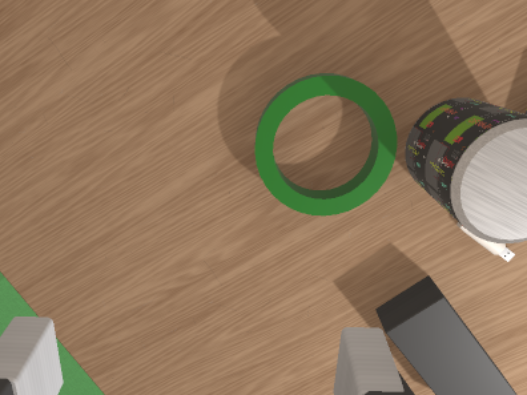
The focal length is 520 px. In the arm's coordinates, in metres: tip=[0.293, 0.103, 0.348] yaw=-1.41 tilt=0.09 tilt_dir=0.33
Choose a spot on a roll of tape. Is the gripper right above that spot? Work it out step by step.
Roll of tape: at (365, 176)
Where the gripper would land: (239, 133)
Error right in the image ≈ 0.096 m
Error up in the image ≈ -0.026 m
Image right, in the arm's axes = (cos(yaw), sin(yaw)) = (cos(-1.41), sin(-1.41)) = (0.160, -0.987)
Image up, in the arm's axes = (-sin(yaw), cos(yaw)) = (0.987, 0.160)
Move = error right × image right + error up × image up = 0.096 × (0.160, -0.987) + (-0.026) × (0.987, 0.160) = (-0.010, -0.099) m
Goal = tip + move = (0.293, 0.103) + (-0.010, -0.099) = (0.283, 0.004) m
Length of the move = √((-0.010)² + (-0.099)²) = 0.100 m
Lined up (within 0.02 m)? 0.100 ≥ 0.02, so no
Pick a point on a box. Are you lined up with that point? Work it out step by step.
Box: at (443, 351)
Where the gripper would land: (239, 133)
Error right in the image ≈ 0.170 m
Error up in the image ≈ -0.163 m
Image right, in the arm's axes = (cos(yaw), sin(yaw)) = (cos(-1.41), sin(-1.41)) = (0.160, -0.987)
Image up, in the arm's axes = (-sin(yaw), cos(yaw)) = (0.987, 0.160)
Move = error right × image right + error up × image up = 0.170 × (0.160, -0.987) + (-0.163) × (0.987, 0.160) = (-0.134, -0.194) m
Goal = tip + move = (0.293, 0.103) + (-0.134, -0.194) = (0.159, -0.091) m
Length of the move = √((-0.134)² + (-0.194)²) = 0.236 m
Lined up (within 0.02 m)? 0.236 ≥ 0.02, so no
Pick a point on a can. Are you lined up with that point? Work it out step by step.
Can: at (495, 168)
Where the gripper would land: (239, 133)
Error right in the image ≈ 0.148 m
Error up in the image ≈ 0.003 m
Image right, in the arm's axes = (cos(yaw), sin(yaw)) = (cos(-1.41), sin(-1.41)) = (0.160, -0.987)
Image up, in the arm's axes = (-sin(yaw), cos(yaw)) = (0.987, 0.160)
Move = error right × image right + error up × image up = 0.148 × (0.160, -0.987) + 0.003 × (0.987, 0.160) = (0.027, -0.146) m
Goal = tip + move = (0.293, 0.103) + (0.027, -0.146) = (0.320, -0.043) m
Length of the move = √(0.027² + (-0.146)²) = 0.148 m
Lined up (within 0.02 m)? 0.148 ≥ 0.02, so no
